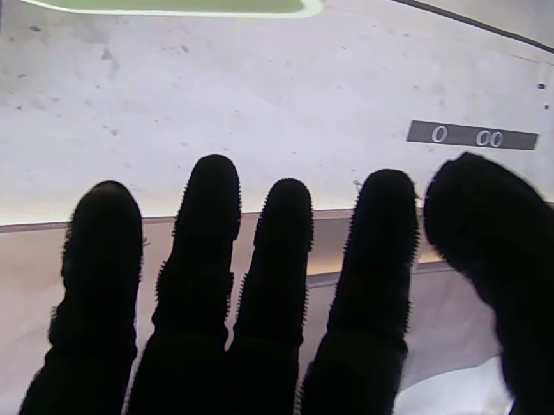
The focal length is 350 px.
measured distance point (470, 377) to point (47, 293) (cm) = 106.2
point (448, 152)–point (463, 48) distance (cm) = 18.4
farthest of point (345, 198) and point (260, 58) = point (345, 198)
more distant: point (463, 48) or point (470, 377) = point (470, 377)
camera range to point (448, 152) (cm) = 68.9
